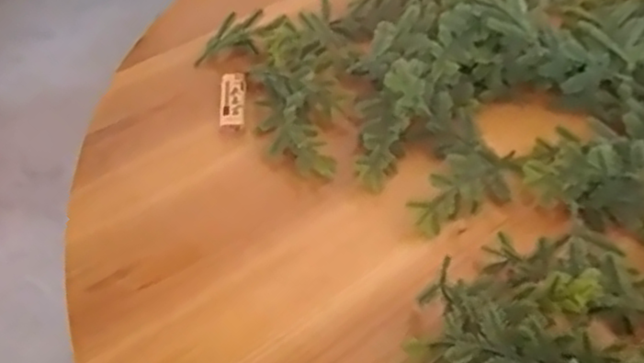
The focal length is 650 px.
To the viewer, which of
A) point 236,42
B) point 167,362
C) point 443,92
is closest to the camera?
point 167,362

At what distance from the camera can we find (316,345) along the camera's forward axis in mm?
451

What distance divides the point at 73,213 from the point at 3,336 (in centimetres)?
91.3

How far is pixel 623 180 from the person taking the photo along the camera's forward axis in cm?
53.3

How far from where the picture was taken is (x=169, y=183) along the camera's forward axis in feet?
1.788

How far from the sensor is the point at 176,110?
0.615 meters

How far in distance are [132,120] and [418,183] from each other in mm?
264

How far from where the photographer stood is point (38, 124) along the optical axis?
5.639 feet

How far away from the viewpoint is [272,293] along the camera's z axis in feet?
1.566

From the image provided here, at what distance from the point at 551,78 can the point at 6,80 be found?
65.30 inches

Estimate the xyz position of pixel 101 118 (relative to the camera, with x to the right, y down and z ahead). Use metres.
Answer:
(-0.210, -0.061, 0.601)

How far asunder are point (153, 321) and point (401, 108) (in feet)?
0.902

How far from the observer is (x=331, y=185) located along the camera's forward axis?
55.8cm

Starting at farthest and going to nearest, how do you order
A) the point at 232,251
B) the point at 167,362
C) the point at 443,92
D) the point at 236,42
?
the point at 236,42
the point at 443,92
the point at 232,251
the point at 167,362

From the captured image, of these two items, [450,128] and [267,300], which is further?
[450,128]

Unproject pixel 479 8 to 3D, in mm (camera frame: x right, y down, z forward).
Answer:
(139, -157, 636)

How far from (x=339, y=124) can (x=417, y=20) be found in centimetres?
12.3

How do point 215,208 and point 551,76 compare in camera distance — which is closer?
point 215,208

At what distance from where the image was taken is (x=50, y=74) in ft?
6.064

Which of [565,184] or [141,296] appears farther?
[565,184]

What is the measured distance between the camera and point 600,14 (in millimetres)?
670

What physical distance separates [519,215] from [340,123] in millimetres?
171

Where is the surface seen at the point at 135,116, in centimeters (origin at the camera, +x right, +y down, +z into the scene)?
(-17.6, -6.2, 60.1)
